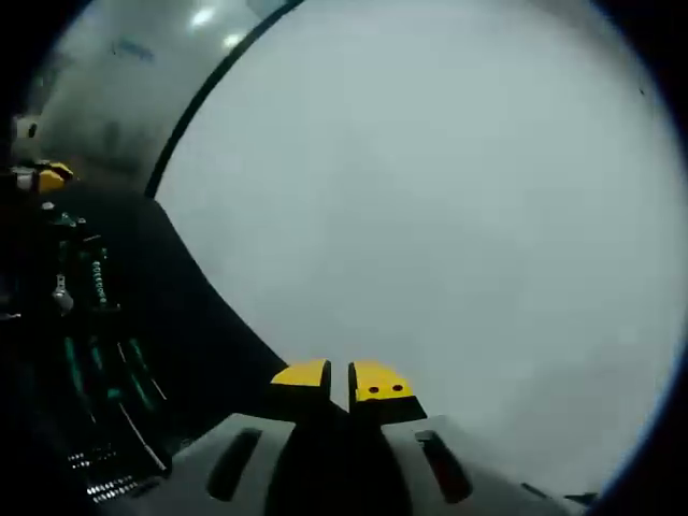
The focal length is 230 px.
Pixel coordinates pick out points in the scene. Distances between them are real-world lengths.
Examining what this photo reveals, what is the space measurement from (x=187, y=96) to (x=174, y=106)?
73mm

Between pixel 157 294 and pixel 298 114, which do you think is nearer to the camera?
pixel 157 294

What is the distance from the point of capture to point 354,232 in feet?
1.293

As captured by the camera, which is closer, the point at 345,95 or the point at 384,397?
the point at 384,397

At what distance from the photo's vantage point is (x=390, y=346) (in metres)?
0.358

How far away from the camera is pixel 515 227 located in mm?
288

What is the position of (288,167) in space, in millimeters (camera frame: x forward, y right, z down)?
(459, -116, -197)

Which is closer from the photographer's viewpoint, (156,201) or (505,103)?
(505,103)

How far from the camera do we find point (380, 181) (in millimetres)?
381

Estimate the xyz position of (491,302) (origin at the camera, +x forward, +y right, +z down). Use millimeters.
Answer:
(299, 237, 71)

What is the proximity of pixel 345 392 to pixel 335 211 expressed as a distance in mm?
345

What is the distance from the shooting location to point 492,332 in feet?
0.965

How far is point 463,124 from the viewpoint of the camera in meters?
0.323

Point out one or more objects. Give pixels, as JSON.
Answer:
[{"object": "black moulded toolbox", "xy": [86, 355]}]

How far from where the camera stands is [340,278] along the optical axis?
0.399 m

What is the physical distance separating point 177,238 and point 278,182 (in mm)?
430

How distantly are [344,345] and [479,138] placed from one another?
45.1cm

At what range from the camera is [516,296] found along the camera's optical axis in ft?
0.927
